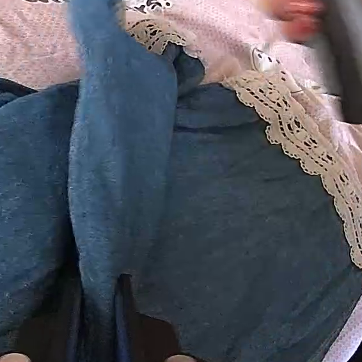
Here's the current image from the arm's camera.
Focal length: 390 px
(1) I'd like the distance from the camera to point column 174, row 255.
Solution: 6.4 in
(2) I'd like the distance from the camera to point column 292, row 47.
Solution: 20.9 in
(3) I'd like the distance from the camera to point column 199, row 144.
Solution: 9.4 in
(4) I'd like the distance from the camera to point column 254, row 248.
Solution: 7.6 in
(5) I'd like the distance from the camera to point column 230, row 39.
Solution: 16.4 in
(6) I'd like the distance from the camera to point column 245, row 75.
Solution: 13.1 in
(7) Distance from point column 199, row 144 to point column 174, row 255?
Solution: 3.7 in
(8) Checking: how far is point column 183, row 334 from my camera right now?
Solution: 5.5 in
